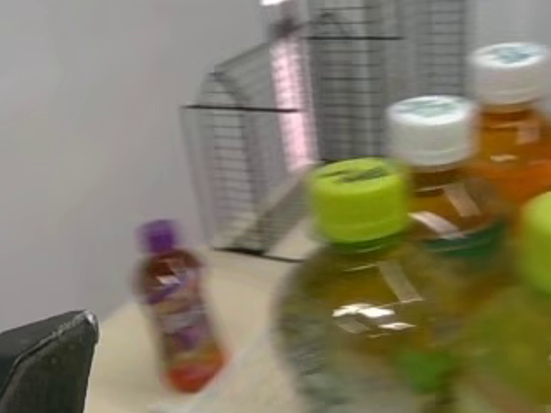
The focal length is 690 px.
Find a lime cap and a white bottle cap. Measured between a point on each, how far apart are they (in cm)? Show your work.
Lime cap: at (360, 196), depth: about 19.5 cm
White bottle cap: at (432, 128), depth: about 23.7 cm
Difference across the image: about 4.1 cm
Depth difference = 23.7 - 19.5 = 4.2 cm
Straight-line distance = sqrt(difference across the image^2 + depth difference^2) = sqrt(4.1^2 + 4.2^2) = 5.9 cm
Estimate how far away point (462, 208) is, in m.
0.253
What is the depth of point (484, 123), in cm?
28.6
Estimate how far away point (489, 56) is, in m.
0.283
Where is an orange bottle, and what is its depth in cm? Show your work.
Location: (524, 144)
Edges: (518, 43), (521, 204)
Size in pixels = sqrt((521 - 518)^2 + (204 - 43)^2) = 161 px
True size: about 6.7 cm
Depth = focal length * true size / size in pixels = 690 * 6.7 / 161 = 28.7 cm
